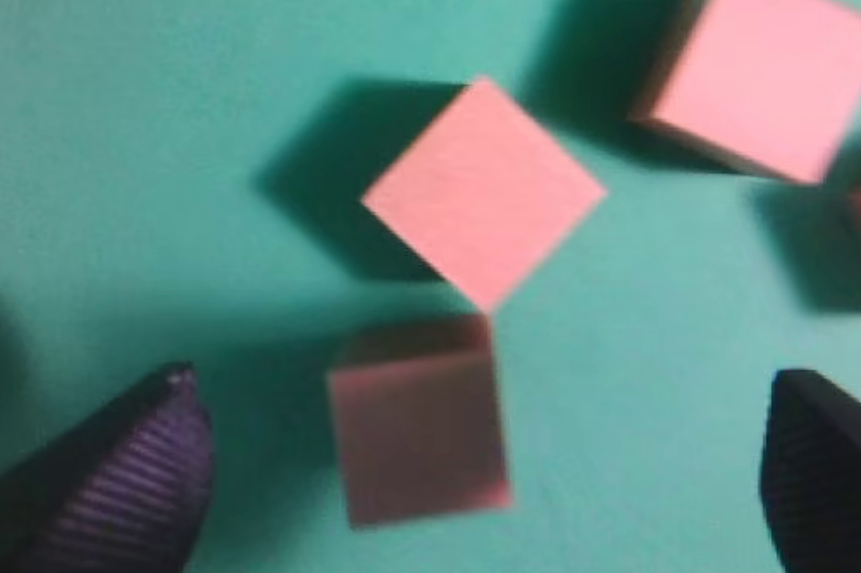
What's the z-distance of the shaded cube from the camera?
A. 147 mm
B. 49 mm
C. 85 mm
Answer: A. 147 mm
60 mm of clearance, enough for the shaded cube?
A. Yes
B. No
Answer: A. Yes
